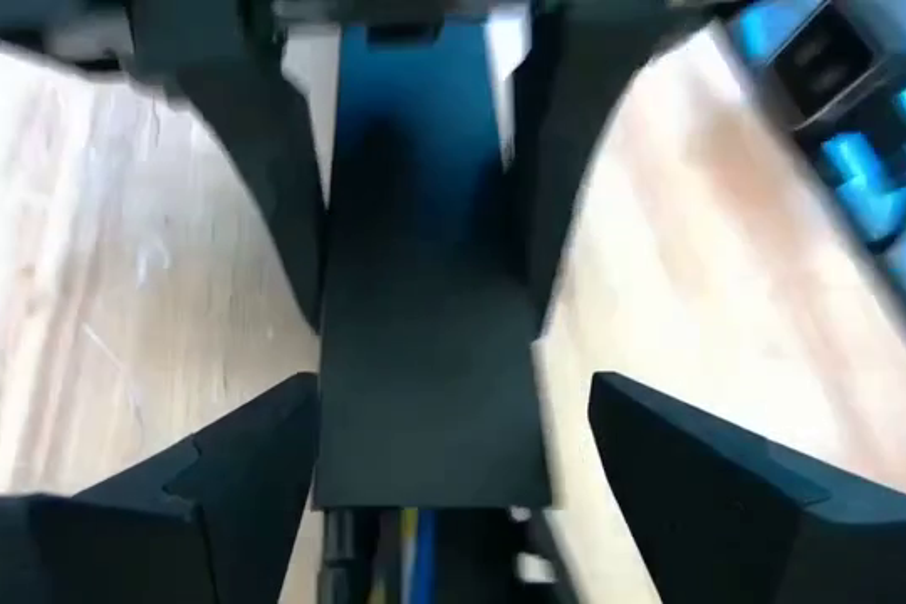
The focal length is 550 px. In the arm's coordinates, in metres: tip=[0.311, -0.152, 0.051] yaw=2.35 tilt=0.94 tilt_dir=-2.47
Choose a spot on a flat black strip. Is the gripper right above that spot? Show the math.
Flat black strip: at (423, 336)
Spot straight below the gripper: (438, 416)
Error right in the picture ≈ -0.002 m
Error up in the picture ≈ 0.019 m
Picture right, in the arm's axes = (cos(yaw), sin(yaw)) = (cos(2.35), sin(2.35)) = (-0.703, 0.711)
Picture up, in the arm's axes = (-sin(yaw), cos(yaw)) = (-0.711, -0.703)
Move = error right * picture right + error up * picture up = -0.002 * (-0.703, 0.711) + 0.019 * (-0.711, -0.703) = (-0.012, -0.015) m
Goal = tip + move = (0.311, -0.152) + (-0.012, -0.015) = (0.299, -0.167) m
Distance to move = sqrt((-0.012)^2 + (-0.015)^2) = 0.019 m
Lined up (within 0.02 m)? 0.019 < 0.02, so yes
